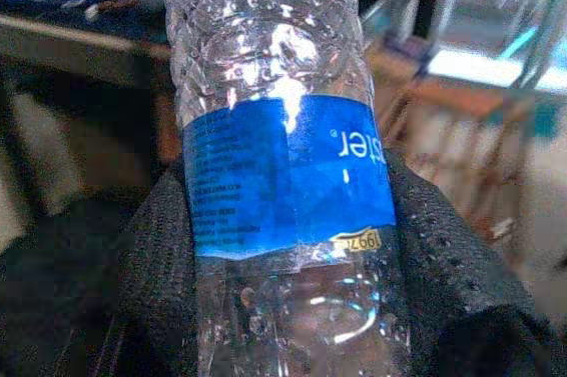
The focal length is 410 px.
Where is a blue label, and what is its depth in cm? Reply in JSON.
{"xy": [280, 177], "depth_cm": 6.8}
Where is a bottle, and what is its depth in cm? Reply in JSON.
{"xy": [301, 287], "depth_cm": 6.5}
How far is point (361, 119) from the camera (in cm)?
7.6
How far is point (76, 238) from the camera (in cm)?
81.6
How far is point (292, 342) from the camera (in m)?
0.064
